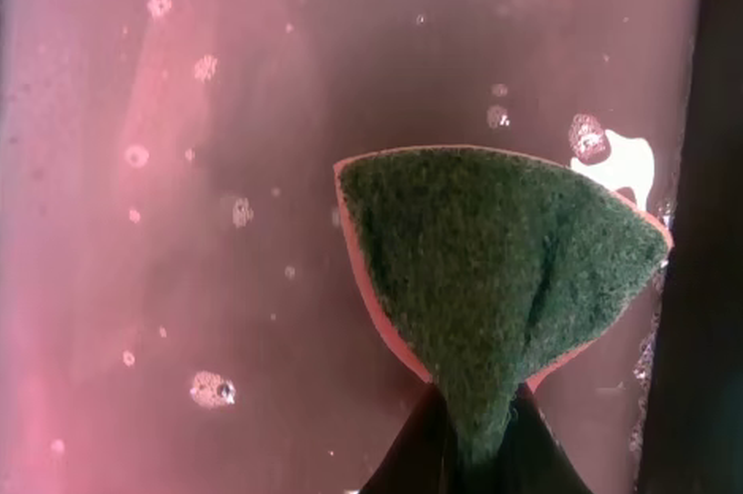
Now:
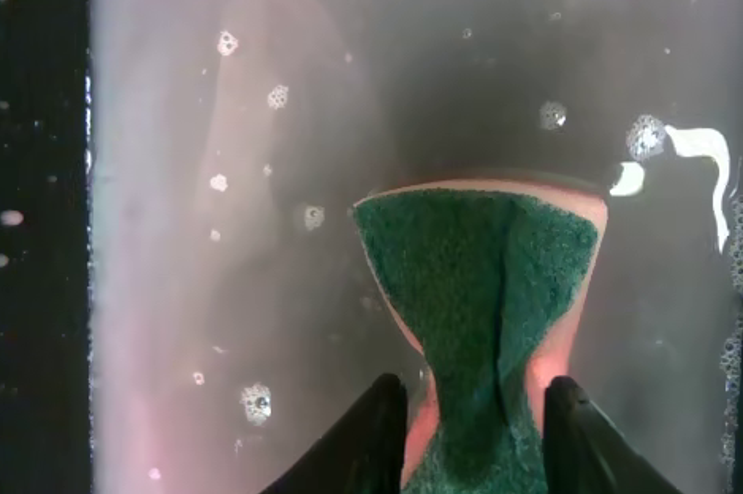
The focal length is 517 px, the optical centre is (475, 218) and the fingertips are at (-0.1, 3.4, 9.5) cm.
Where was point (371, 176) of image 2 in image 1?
[304, 161]
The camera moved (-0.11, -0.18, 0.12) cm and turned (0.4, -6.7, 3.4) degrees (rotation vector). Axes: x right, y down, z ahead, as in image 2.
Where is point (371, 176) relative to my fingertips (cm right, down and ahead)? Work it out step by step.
Same point in image 1: (304, 161)
Lens distortion: small
With the camera's turn undone = (304, 161) rotated by (-0.4, 6.7, -3.4) degrees = (366, 175)
Disparity in x = 366 − 371 = -5 px, too small to triangulate
Estimated depth ≈ 13.2 cm
Right of the camera = (x − centre x) × depth / focal length = (371 − 475) × 13.2 / 517 = -2.7 cm
Down from the camera = (y − centre y) × depth / focal length = (176 − 218) × 13.2 / 517 = -1.1 cm
From the fingertips = (right, down, depth) − fingertips = (-2.7, -1.1, 13.2) − (-0.1, 3.4, 9.5) = (-2.6, -4.5, 3.7) cm
If I closed now, would that point be between the fingertips? no
